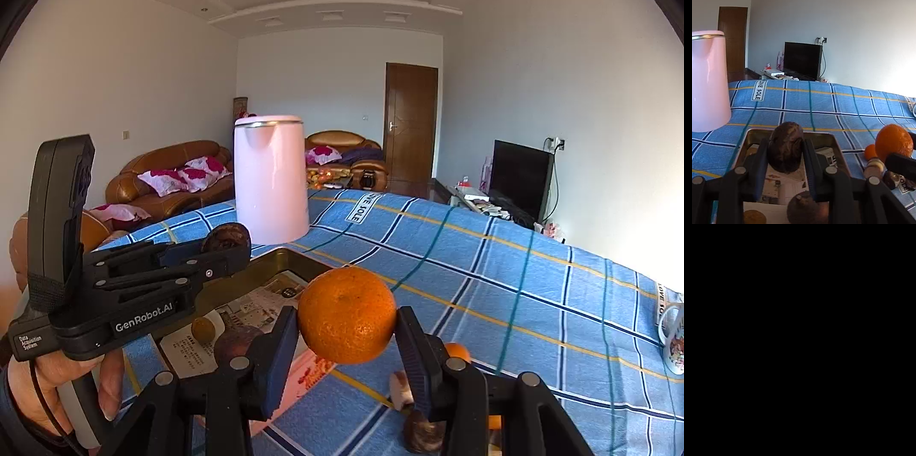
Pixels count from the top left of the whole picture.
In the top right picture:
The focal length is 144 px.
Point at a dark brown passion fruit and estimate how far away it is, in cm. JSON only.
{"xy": [786, 148], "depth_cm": 10.2}
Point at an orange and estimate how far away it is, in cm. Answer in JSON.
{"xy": [895, 143], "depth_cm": 10.3}
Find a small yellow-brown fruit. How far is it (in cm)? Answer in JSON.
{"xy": [755, 220], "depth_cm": 11.8}
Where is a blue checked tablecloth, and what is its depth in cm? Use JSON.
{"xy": [813, 106], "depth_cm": 41.5}
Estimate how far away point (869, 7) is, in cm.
101.9
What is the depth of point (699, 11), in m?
2.78
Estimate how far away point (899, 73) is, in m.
0.98
